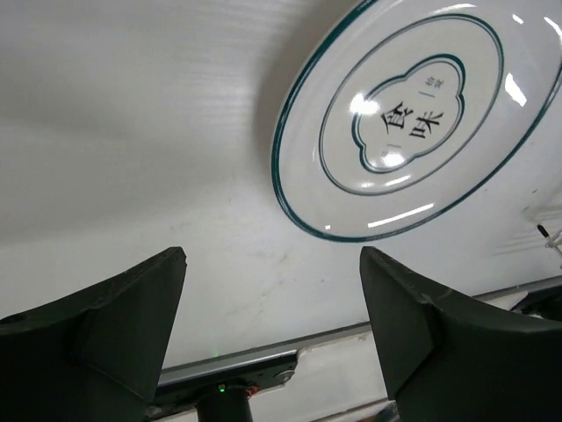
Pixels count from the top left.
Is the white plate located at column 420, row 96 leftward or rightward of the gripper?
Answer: Right
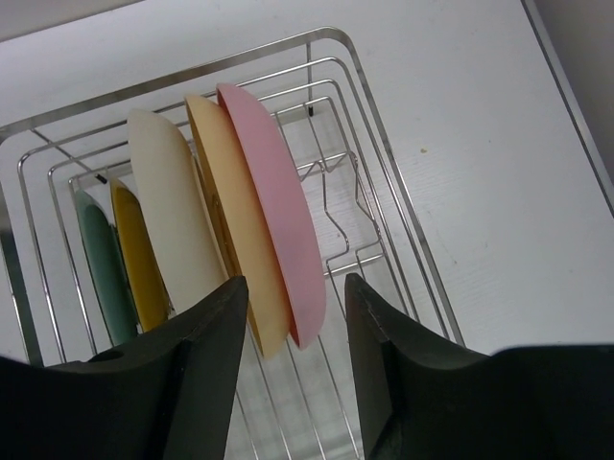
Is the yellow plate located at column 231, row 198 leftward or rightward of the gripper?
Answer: Left
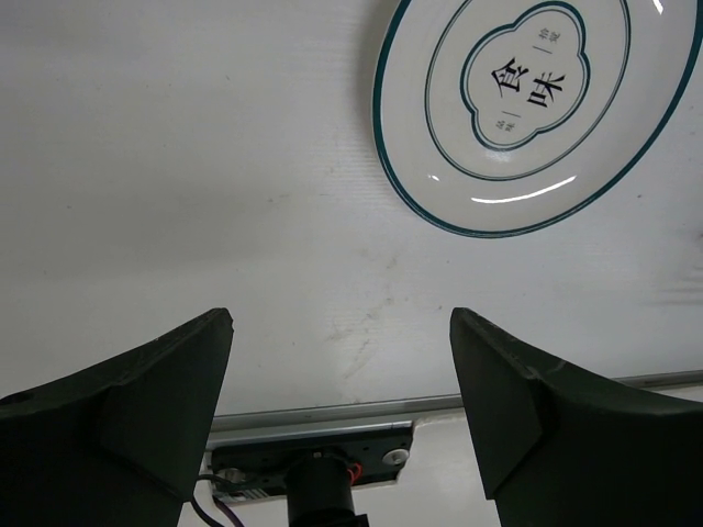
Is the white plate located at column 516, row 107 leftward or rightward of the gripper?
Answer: Right
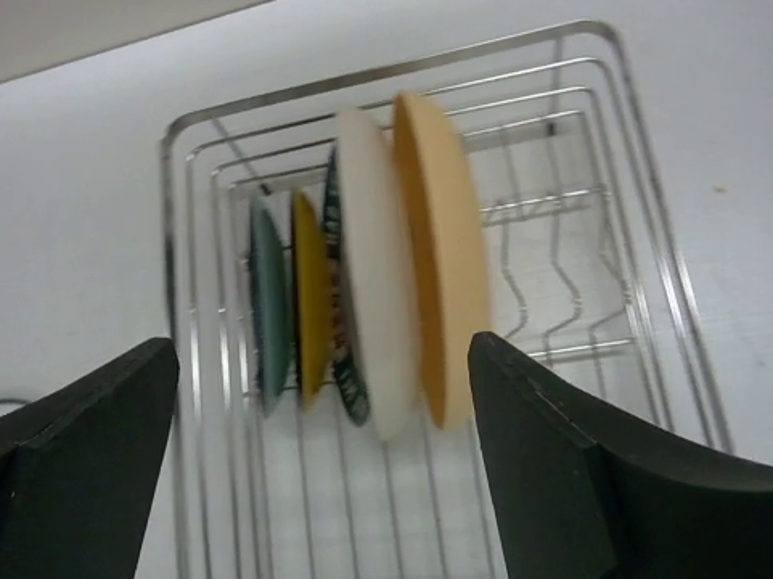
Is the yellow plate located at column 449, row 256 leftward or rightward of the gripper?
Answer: Right
